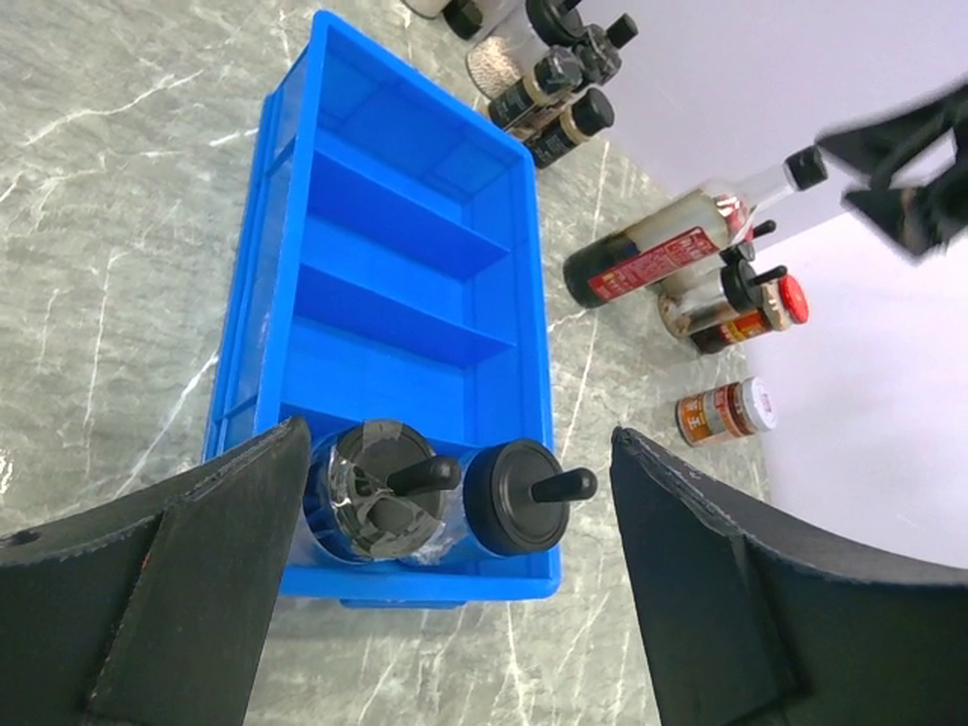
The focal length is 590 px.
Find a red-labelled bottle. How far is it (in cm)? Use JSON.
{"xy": [711, 218], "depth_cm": 51.8}
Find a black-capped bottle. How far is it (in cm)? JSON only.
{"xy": [590, 114], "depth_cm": 56.7}
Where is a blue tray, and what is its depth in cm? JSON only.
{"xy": [387, 298], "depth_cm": 36.7}
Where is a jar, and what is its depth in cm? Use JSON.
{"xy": [728, 412], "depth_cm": 65.2}
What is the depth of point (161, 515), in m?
0.086
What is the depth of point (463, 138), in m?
0.461
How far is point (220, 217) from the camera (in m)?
0.372
